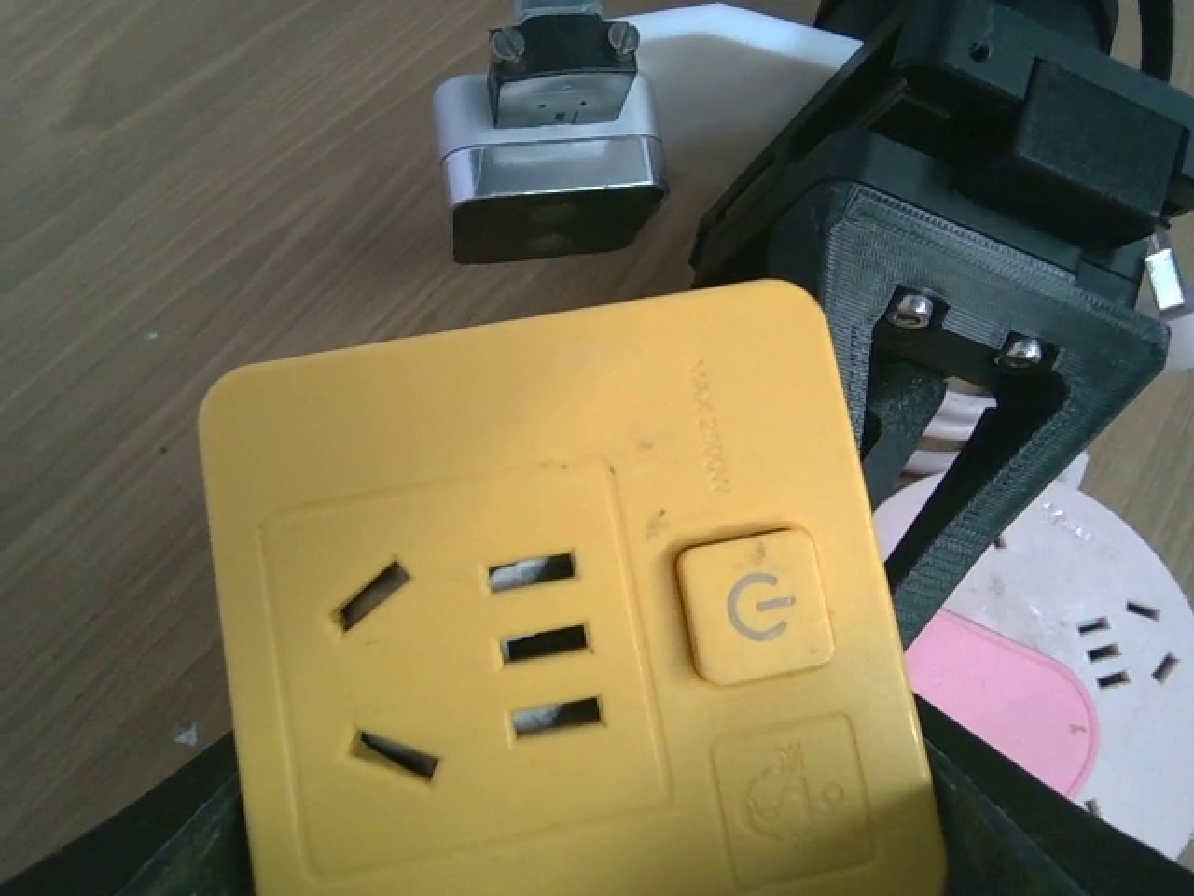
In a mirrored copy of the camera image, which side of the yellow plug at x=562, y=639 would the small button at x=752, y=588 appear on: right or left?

left

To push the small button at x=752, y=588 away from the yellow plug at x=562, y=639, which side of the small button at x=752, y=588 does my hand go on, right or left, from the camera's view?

left

